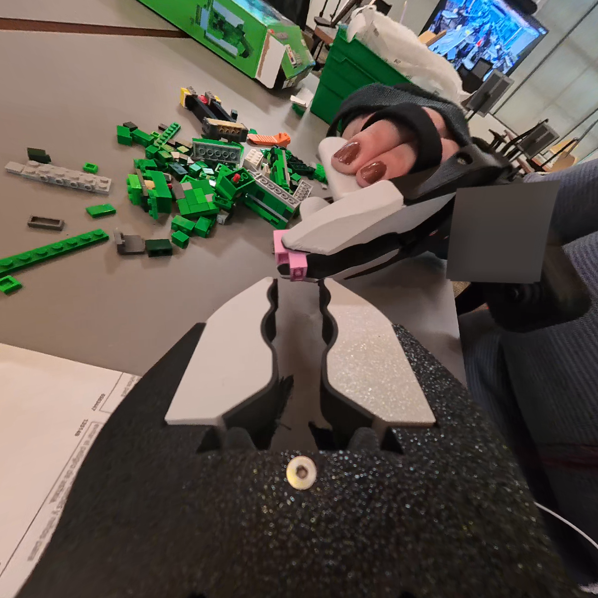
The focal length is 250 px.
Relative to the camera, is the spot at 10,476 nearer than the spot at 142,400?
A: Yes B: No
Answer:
B: No
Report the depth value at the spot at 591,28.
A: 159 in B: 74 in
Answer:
A: 159 in
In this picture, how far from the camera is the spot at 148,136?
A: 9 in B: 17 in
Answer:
A: 9 in
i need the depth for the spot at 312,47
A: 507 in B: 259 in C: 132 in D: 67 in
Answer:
D: 67 in
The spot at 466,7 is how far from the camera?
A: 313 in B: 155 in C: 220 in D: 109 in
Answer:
B: 155 in
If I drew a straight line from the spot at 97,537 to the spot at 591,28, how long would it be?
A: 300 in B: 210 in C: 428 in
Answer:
A: 300 in
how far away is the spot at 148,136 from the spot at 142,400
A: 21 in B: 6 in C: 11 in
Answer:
C: 11 in
